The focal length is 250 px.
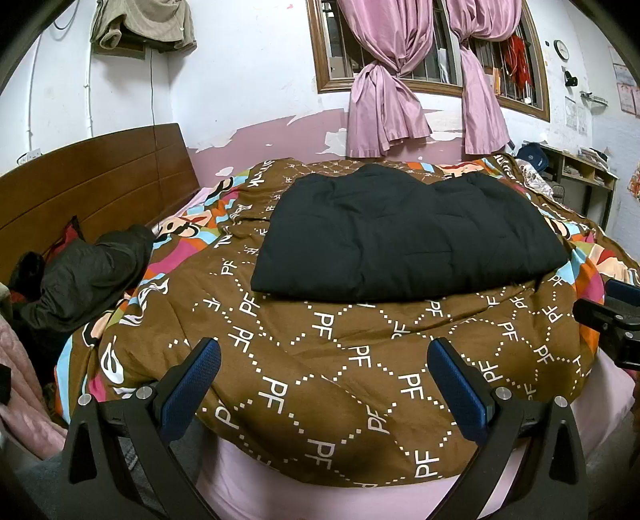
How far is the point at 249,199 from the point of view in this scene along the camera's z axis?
87.3cm

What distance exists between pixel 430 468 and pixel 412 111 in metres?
1.48

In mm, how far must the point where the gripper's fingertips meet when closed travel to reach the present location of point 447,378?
70

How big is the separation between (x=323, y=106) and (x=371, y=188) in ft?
3.64

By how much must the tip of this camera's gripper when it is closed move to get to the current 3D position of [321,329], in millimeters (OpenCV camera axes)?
(-1, 41, 185)

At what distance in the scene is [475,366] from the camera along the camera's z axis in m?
0.25

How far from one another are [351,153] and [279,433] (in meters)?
1.36

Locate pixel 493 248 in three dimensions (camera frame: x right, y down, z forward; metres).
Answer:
(0.251, -0.033, 0.294)

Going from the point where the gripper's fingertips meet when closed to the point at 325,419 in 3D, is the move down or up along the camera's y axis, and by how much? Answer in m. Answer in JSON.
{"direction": "down", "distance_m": 0.107}

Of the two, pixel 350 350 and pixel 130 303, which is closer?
pixel 350 350

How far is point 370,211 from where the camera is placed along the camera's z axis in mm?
340

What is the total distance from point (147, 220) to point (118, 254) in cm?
56.6

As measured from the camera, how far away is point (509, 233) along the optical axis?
0.31 m

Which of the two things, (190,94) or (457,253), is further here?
(190,94)

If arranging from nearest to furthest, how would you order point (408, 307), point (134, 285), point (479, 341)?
point (479, 341) < point (408, 307) < point (134, 285)

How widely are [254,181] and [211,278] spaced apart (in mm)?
788

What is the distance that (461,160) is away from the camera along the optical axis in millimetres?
1277

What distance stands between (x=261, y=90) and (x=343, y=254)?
1326 millimetres

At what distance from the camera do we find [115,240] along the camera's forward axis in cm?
46.3

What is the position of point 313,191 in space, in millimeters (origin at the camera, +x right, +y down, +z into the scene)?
(-14, -128, 384)

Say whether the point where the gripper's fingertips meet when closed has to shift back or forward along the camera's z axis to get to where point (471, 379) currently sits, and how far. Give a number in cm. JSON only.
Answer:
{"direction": "back", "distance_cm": 6.0}

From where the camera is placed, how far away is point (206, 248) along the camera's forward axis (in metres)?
0.59

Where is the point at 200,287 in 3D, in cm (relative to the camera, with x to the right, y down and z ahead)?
(-17.7, 2.4, 32.8)

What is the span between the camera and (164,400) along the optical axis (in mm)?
60

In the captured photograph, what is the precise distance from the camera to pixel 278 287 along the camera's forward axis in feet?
0.99

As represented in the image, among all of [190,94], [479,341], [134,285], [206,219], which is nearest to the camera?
[479,341]

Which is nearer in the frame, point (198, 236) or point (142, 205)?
point (198, 236)
